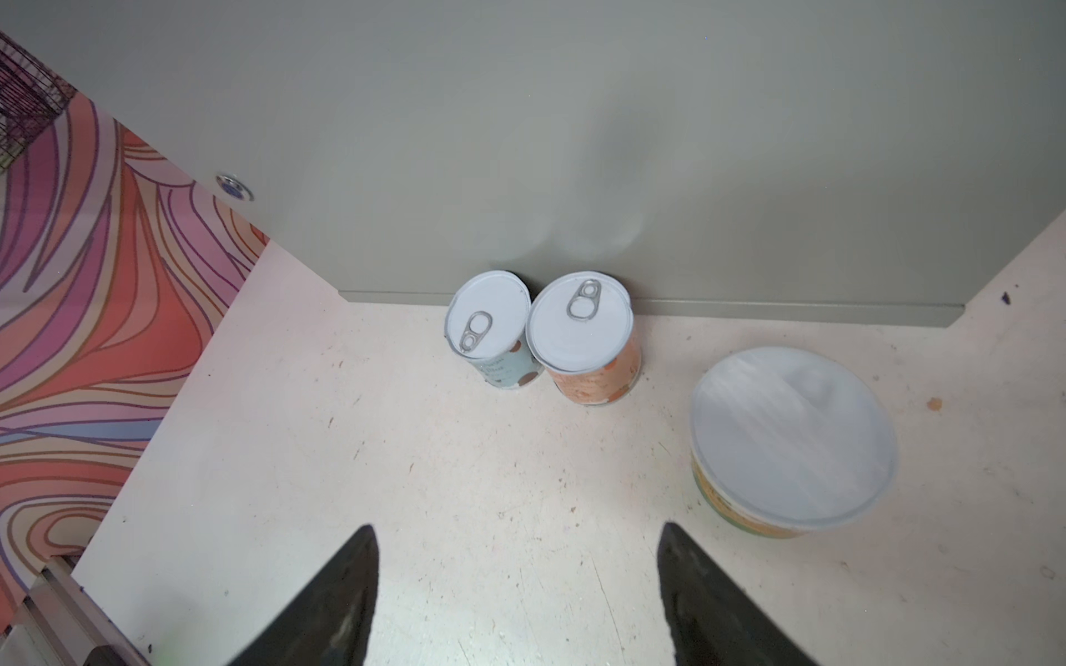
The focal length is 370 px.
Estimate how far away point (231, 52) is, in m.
0.199
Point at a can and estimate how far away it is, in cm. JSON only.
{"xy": [486, 315], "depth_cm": 29.3}
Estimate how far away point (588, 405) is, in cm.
29.0
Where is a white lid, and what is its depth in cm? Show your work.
Location: (794, 435)
Edge pixels: (794, 349), (794, 528)
Span in the image = 528 - 349 = 179 px
True span ≈ 7.2 cm
Distance = focal length × true span / span in the image = 370 × 7.2 / 179 = 14.9 cm
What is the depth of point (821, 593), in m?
0.196
